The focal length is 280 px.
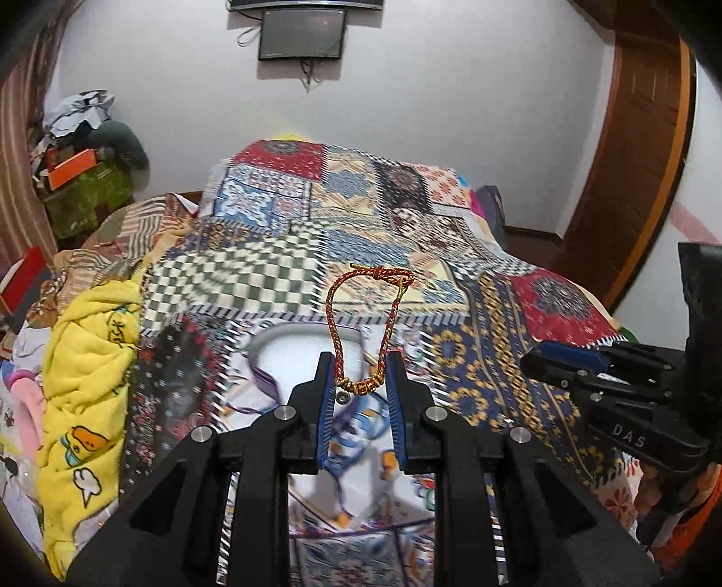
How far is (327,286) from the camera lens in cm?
30.9

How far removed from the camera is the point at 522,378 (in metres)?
0.267

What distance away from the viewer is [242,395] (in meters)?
0.207

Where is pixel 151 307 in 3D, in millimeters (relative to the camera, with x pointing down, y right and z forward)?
(21, -266, 276)

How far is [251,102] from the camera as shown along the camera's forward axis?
107.0cm

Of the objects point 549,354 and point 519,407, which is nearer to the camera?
point 549,354

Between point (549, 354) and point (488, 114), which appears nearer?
point (549, 354)

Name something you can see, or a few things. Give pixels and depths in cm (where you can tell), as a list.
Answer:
- patchwork bedspread (280, 270): 30.1 cm
- red-gold braided bracelet (361, 316)

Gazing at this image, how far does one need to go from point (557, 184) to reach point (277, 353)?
2233 millimetres

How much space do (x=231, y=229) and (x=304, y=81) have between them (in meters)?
1.080

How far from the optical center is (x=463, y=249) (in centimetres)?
57.6

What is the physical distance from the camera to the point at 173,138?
42.27 inches

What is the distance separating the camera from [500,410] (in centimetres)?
22.8

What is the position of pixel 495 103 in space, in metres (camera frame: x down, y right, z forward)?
(-1.087, 0.774, 1.200)

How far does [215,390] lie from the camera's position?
0.678 ft

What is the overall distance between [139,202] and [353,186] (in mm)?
815

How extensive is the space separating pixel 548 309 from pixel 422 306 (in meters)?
0.196

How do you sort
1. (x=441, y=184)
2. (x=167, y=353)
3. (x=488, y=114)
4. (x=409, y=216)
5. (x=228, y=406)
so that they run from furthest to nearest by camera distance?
1. (x=488, y=114)
2. (x=441, y=184)
3. (x=409, y=216)
4. (x=167, y=353)
5. (x=228, y=406)
